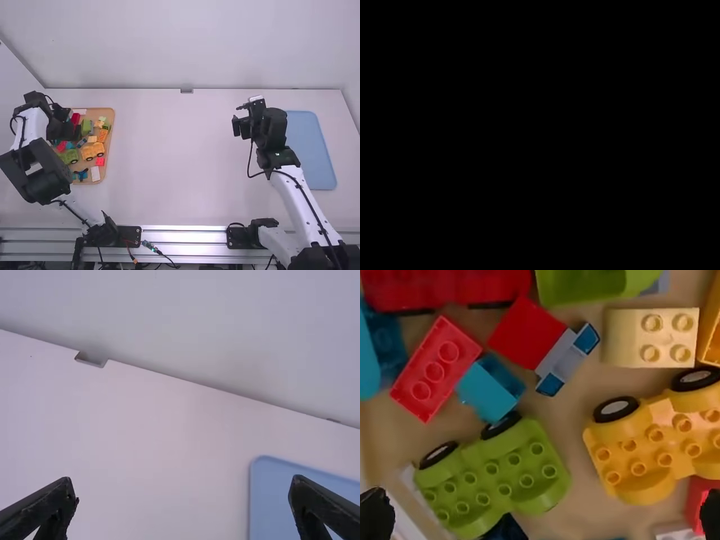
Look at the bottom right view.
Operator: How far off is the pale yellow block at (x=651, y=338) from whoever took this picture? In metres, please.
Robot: 0.17 m
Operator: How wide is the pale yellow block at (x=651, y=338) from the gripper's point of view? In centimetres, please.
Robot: 3 cm
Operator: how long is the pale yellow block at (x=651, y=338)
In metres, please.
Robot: 0.05 m
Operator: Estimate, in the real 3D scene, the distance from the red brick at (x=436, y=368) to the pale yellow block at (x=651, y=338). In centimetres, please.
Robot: 13 cm
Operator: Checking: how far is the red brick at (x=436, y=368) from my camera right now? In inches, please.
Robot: 8 in
